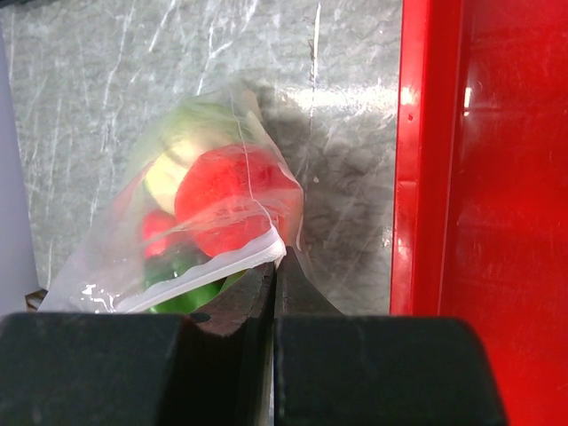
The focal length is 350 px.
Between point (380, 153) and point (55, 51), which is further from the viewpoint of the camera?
point (55, 51)

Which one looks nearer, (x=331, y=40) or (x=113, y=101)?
(x=331, y=40)

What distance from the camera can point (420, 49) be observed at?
169 mm

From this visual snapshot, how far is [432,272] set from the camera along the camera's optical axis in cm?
23.5

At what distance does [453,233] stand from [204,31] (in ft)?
0.916

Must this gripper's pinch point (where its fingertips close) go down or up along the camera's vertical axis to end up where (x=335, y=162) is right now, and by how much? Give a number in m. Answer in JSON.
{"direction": "up", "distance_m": 0.058}

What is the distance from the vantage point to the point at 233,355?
4.9 cm

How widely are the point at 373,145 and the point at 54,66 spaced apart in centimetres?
43.6

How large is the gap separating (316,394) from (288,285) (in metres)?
0.068

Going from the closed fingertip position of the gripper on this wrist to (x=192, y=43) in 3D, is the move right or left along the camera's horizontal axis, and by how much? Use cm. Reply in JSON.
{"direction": "left", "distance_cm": 9.0}

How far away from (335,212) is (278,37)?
153 millimetres

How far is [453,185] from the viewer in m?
0.240

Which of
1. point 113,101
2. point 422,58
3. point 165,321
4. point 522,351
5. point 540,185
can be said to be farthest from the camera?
point 113,101

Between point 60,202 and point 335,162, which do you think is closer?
point 335,162

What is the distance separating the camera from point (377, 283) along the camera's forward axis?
0.287 meters

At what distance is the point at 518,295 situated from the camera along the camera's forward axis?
0.234m

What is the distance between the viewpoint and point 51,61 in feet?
1.481

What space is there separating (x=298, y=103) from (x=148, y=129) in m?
0.187

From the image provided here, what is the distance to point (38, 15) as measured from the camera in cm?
44.4

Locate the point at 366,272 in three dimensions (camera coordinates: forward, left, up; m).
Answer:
(0.290, -0.063, -0.051)

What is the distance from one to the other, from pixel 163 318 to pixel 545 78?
25.3 centimetres

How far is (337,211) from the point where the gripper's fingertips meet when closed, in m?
0.151

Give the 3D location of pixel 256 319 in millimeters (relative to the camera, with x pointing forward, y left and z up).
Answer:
(74, 7, -23)

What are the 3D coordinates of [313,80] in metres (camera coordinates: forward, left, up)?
(0.280, -0.018, 0.105)

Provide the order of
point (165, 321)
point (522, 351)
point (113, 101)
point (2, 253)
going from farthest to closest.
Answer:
point (2, 253) → point (113, 101) → point (522, 351) → point (165, 321)

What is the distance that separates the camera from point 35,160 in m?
0.519

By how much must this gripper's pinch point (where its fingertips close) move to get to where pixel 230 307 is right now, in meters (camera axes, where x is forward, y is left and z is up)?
(-0.067, 0.009, -0.004)
